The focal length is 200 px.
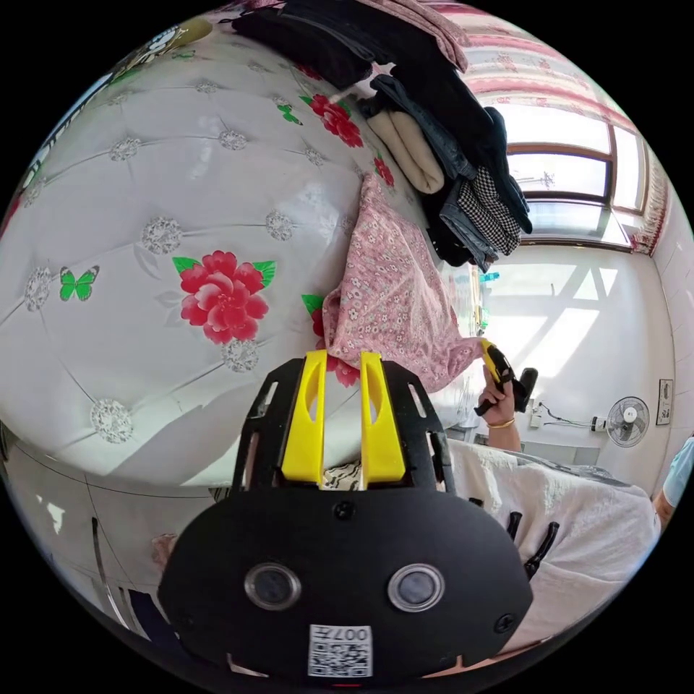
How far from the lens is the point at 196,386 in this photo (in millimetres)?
154

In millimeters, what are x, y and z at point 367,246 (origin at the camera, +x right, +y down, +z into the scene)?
(30, -171, 303)

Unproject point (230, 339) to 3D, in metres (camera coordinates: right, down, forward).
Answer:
(-0.116, -0.014, 0.180)

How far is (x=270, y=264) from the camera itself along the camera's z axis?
0.695 ft

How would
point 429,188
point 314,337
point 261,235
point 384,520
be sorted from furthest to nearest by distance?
point 429,188
point 314,337
point 261,235
point 384,520

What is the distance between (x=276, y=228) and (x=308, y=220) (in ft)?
0.19

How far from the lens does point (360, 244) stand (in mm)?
293

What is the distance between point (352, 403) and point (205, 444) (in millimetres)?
210

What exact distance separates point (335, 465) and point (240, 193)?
394mm

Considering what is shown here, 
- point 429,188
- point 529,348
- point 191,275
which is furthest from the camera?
point 529,348

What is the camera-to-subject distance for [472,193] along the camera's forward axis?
0.47 m

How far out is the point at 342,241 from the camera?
297 mm

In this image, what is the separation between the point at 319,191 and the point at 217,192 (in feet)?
0.53

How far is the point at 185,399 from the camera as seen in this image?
145mm

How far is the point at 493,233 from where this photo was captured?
1.777 feet

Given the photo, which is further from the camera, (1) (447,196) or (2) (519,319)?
(2) (519,319)

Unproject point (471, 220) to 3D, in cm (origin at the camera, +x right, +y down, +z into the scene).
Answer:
(42.2, -45.3, 53.7)

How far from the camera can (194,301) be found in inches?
6.00

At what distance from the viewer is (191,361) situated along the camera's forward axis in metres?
0.15

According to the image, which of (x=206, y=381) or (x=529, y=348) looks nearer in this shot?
(x=206, y=381)

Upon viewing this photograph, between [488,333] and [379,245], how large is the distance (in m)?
2.29

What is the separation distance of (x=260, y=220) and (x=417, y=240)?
0.38 m

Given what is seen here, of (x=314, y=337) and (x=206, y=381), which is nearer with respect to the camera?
(x=206, y=381)
